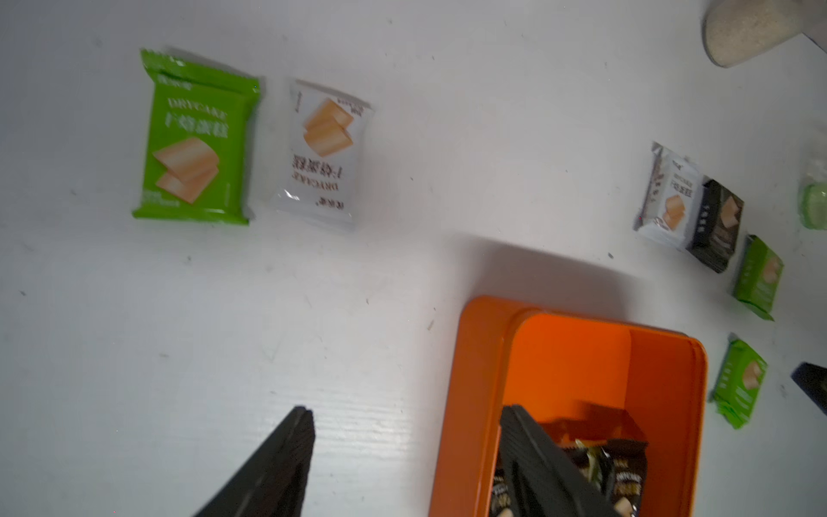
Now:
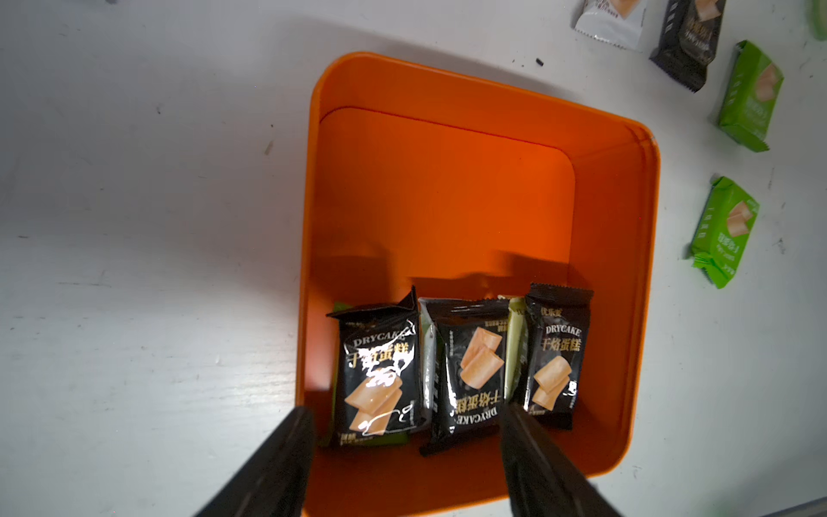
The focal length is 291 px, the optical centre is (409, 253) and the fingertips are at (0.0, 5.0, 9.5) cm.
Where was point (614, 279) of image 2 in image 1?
[667, 440]
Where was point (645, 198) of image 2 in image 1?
[694, 386]
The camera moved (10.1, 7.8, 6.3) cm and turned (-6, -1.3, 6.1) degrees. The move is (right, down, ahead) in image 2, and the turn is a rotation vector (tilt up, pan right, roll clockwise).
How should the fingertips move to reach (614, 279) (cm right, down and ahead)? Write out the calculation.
Same point in image 1: (667, 440)
Lens distortion: small, but non-square pixels can throw off triangulation
Estimated depth ~ 18.0 cm
Right of the camera = (x - centre x) * depth / focal length = (614 - 409) * 18.0 / 291 = 12.7 cm
Down from the camera = (y - centre y) * depth / focal length = (279 - 253) * 18.0 / 291 = 1.6 cm
Offset = (right, down, depth) - fingertips = (12.7, 1.6, 18.0) - (0.0, 5.0, 9.5) = (12.7, -3.4, 8.5) cm
Between the fingers? no
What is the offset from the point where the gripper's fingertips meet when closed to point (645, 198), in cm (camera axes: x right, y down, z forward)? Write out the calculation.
Same point in image 1: (694, 386)
Lens distortion: small, but non-square pixels can throw off triangulation
Estimated depth ~ 16.3 cm
Right of the camera ~ 13.3 cm
Down from the camera ~ -2.9 cm
Offset = (right, down, depth) - fingertips = (13.3, -2.9, 16.3) - (0.0, 5.0, 9.5) = (13.3, -7.9, 6.8) cm
Between the fingers? no
